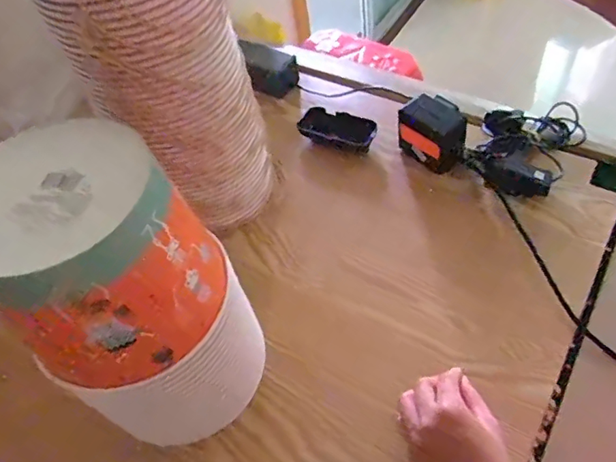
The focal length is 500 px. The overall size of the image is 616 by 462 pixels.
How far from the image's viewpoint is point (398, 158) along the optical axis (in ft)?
2.238

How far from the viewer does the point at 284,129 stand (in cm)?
71.8

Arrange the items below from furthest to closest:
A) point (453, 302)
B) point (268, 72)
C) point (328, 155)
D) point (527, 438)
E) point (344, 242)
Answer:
point (268, 72) → point (328, 155) → point (344, 242) → point (453, 302) → point (527, 438)

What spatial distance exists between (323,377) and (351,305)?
8.4cm

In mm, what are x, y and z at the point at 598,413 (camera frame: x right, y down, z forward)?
(368, 232, 618)

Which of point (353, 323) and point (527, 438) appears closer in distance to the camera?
point (527, 438)

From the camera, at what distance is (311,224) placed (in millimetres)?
641

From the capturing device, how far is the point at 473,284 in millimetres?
544

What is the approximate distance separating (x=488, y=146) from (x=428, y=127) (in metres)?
0.079

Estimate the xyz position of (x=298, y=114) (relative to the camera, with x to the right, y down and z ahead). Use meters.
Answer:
(-0.014, -0.180, 0.773)

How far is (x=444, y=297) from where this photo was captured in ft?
1.771

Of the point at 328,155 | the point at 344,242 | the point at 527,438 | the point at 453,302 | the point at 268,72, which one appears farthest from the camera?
the point at 268,72

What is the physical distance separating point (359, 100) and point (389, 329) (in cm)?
37.8

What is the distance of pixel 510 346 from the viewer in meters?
0.508

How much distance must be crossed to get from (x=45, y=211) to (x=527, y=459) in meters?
0.447

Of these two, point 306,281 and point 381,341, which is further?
point 306,281

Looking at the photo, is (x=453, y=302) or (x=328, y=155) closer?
(x=453, y=302)

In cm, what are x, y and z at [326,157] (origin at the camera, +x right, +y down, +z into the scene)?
(2.6, -10.2, 69.6)

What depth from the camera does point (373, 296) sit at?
0.553m

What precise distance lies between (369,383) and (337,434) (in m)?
0.059

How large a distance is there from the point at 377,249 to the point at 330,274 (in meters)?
0.065

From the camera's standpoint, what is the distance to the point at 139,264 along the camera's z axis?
0.319m

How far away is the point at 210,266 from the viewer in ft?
1.297
